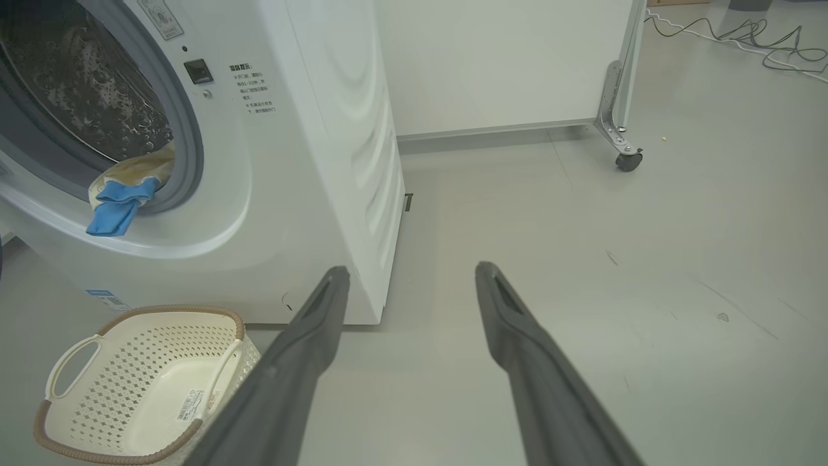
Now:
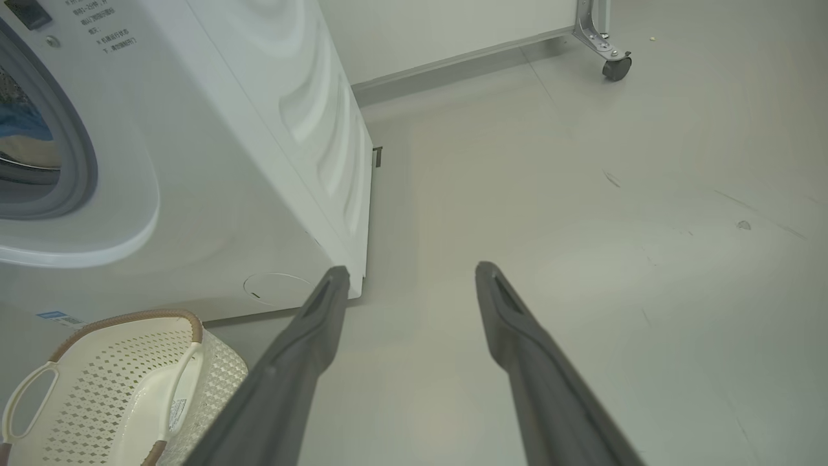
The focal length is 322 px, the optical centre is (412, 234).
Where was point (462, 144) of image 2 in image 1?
[484, 204]
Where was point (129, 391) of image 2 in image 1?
[153, 374]
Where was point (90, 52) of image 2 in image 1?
[240, 109]
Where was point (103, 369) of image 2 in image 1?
[137, 350]
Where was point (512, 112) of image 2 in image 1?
[531, 183]
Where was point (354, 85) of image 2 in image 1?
[398, 138]
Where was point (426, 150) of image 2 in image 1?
[451, 204]
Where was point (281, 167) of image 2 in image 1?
[345, 208]
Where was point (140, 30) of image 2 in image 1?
[280, 103]
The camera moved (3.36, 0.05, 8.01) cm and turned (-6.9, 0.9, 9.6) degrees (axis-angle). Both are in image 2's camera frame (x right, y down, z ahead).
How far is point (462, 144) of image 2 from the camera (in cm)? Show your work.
Match in image 1: (484, 204)
Lens distortion: small
Without the rotation = (484, 204) rotated by (6.9, -0.9, -9.6) degrees = (471, 153)
Parallax in x = 471 − 462 = 9 px, too small to triangulate
Depth ≈ 73.3 cm
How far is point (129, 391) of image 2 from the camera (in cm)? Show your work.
Match in image 1: (153, 374)
Lens distortion: too large to triangulate
Depth ≈ 52.9 cm
